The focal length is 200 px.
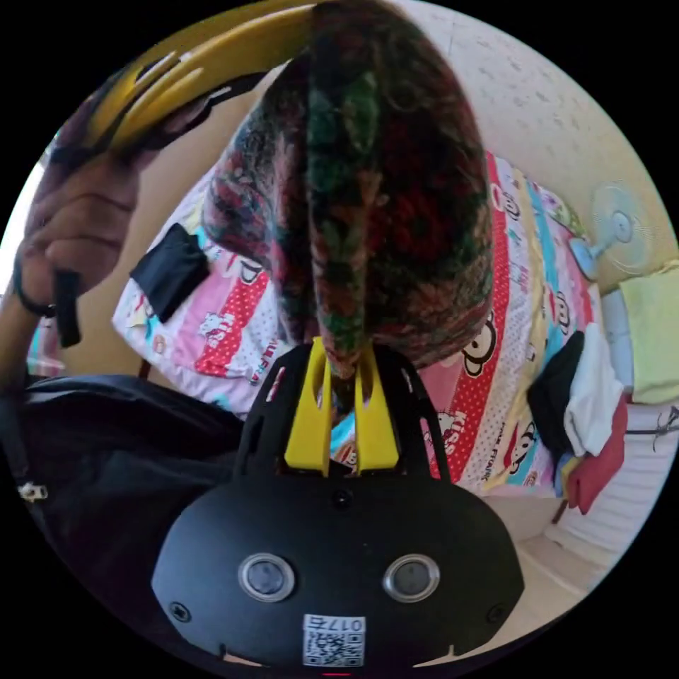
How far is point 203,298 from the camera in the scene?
1.548 ft

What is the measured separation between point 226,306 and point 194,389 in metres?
0.234

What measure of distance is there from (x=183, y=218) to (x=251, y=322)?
52.6 cm

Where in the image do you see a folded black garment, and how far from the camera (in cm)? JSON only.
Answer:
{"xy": [170, 269], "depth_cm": 45.2}

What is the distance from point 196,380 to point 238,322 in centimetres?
19.1

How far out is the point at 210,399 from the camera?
16.80 inches

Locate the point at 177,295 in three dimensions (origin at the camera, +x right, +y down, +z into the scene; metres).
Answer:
(-0.464, -0.145, 0.456)

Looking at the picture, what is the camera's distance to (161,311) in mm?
445

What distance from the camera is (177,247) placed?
46.4 centimetres

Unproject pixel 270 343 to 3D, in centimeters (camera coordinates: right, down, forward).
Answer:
(-15.0, -0.4, 43.0)

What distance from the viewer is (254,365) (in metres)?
0.417

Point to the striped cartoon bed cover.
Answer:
(509, 233)

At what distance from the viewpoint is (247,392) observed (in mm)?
413

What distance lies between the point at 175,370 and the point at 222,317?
0.212 meters

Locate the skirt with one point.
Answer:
[395, 212]

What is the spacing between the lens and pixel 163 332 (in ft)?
1.503

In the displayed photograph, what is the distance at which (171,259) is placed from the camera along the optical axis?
1.501 ft
